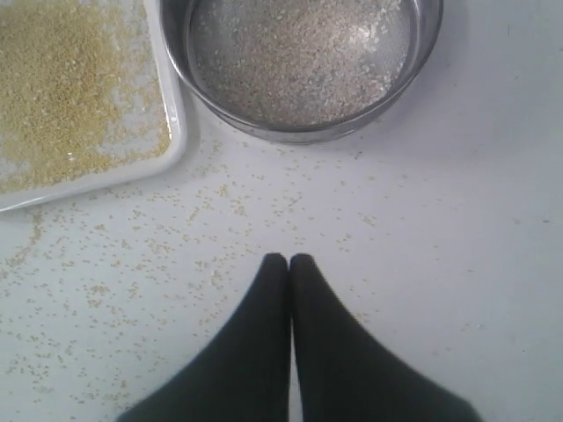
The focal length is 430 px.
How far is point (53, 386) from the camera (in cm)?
31.7
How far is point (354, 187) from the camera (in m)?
0.329
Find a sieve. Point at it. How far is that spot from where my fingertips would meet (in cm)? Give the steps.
Where the fingertips would meet: at (278, 309), depth ≈ 12.0 cm
Sieve: at (292, 70), depth ≈ 34.9 cm
Forward = object depth − fingertip depth = 34.9 − 12.0 = 22.9 cm
Right of the fingertips ≈ 1.0 cm
Down from the fingertips ≈ -13.1 cm
Distance = √(forward² + right² + down²) = √(22.9² + 1.0² + (-13.1)²) = 26.4 cm
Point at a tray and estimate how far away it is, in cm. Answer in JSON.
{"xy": [145, 151], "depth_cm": 34.7}
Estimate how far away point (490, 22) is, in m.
0.348
